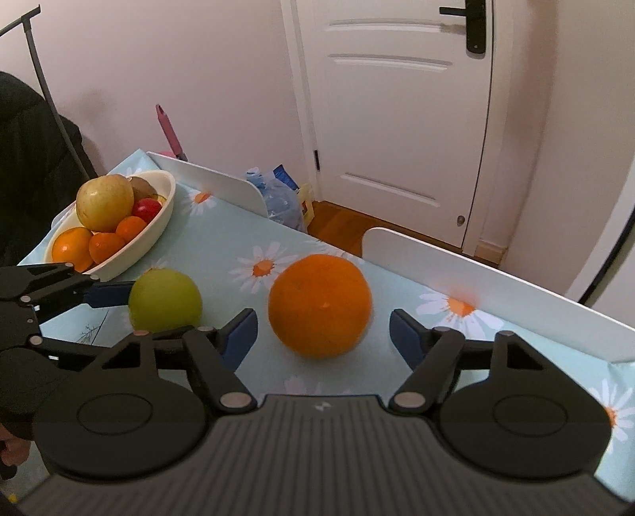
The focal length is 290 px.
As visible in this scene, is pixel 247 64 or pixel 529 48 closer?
pixel 529 48

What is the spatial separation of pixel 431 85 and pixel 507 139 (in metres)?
0.317

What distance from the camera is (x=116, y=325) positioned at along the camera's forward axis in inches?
8.02

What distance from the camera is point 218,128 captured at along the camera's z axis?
0.989 meters

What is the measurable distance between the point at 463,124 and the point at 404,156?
29.7 centimetres

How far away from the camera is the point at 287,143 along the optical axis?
1.308 metres

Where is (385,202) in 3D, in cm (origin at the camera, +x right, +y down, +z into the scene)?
(29.6, -19.0, 134.2)

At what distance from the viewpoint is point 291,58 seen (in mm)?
1095

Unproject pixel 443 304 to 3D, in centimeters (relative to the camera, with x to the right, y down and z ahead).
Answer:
(8.3, 4.1, 18.6)

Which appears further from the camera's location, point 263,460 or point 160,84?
point 160,84

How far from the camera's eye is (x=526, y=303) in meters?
0.152

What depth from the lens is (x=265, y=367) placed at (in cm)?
17.2

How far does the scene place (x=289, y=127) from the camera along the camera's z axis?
4.206 ft

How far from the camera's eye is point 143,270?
251mm

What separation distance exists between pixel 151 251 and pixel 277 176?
1.086 metres

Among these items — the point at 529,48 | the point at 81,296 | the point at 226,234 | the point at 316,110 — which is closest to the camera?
the point at 81,296

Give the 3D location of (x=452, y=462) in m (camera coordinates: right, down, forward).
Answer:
(0.023, 0.038, 0.037)

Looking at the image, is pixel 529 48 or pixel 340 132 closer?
pixel 529 48

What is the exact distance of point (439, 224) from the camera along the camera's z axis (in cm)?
122.1

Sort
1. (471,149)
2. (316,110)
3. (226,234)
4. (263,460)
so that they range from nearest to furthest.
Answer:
(263,460), (226,234), (471,149), (316,110)

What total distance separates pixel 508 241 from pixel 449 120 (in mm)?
551

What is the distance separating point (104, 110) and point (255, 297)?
81.5 centimetres

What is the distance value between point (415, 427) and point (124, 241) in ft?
0.945
